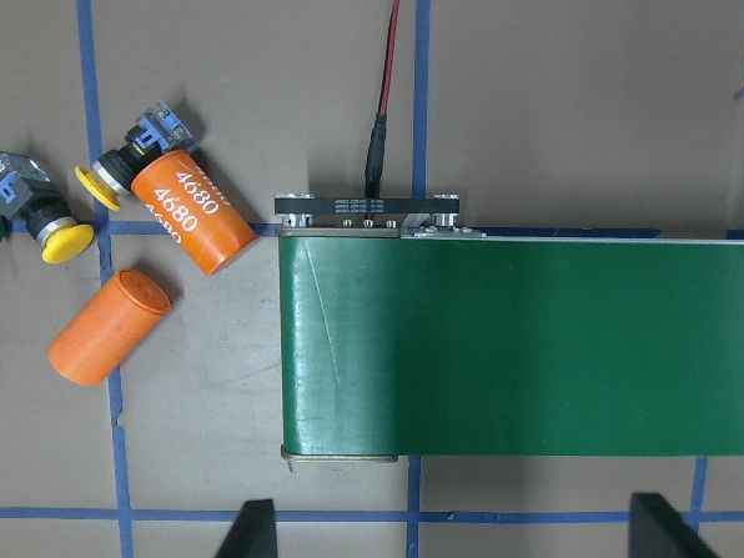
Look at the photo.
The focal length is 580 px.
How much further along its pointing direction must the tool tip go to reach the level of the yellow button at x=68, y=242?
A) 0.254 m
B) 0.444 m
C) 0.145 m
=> A
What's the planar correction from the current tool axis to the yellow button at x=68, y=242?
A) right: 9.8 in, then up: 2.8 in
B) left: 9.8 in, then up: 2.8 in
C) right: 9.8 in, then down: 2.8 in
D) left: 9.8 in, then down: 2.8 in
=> B
